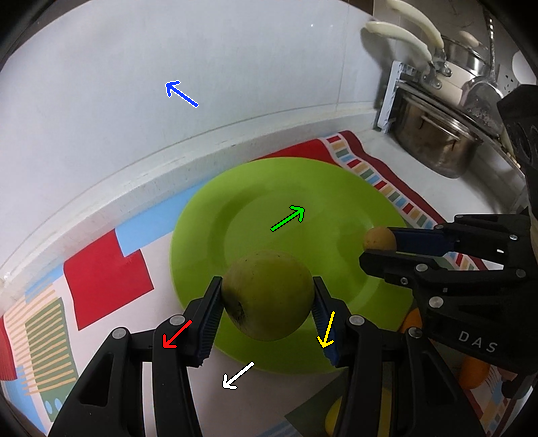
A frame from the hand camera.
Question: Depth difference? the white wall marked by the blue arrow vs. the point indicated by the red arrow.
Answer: Approximately 8.3 centimeters.

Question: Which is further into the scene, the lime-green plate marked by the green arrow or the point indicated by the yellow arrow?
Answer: The lime-green plate marked by the green arrow.

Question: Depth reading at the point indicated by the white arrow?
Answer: Approximately 11.2 centimeters.

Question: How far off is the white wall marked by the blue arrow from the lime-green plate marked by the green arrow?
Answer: Approximately 18.3 centimeters.

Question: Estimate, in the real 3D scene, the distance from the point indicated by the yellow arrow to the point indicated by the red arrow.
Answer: Approximately 6.5 centimeters.

